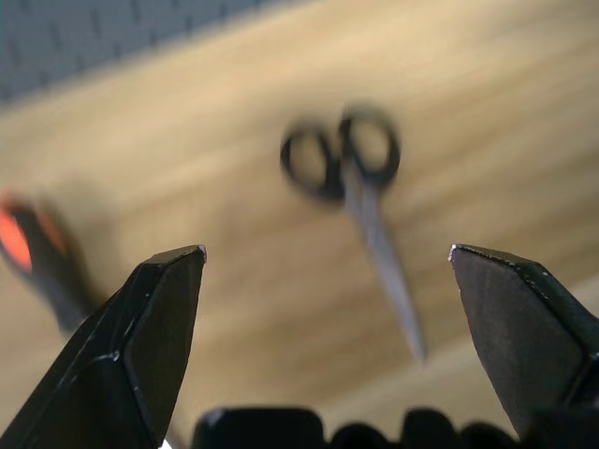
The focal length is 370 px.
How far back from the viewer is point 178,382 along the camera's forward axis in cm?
8.0

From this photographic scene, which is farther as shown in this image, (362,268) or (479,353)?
(362,268)

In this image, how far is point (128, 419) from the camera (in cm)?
6.4

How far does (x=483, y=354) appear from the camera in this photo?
88mm

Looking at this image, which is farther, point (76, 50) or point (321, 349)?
point (76, 50)

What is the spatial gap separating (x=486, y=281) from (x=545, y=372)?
0.080ft

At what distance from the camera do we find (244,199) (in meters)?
0.201

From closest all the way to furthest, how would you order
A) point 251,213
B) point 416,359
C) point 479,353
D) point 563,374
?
point 563,374
point 479,353
point 416,359
point 251,213

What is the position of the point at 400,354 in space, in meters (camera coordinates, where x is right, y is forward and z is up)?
(0.046, 0.171, -0.060)

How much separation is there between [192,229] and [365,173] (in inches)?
3.83

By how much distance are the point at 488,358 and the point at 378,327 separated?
0.090 metres

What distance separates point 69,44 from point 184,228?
0.140m

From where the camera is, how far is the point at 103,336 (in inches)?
2.48

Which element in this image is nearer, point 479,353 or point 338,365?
point 479,353

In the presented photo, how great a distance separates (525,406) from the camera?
73mm

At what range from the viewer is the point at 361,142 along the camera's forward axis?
20.4 centimetres

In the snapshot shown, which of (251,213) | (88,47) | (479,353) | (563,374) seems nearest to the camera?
(563,374)

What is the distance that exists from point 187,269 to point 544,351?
78 mm

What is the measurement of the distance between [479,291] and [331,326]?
9.7 cm

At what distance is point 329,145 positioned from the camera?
0.205m

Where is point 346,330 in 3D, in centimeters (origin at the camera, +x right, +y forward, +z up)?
(2.2, 17.6, -5.0)

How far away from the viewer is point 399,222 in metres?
0.189

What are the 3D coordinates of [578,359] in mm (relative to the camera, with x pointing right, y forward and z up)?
(47, 62, -23)
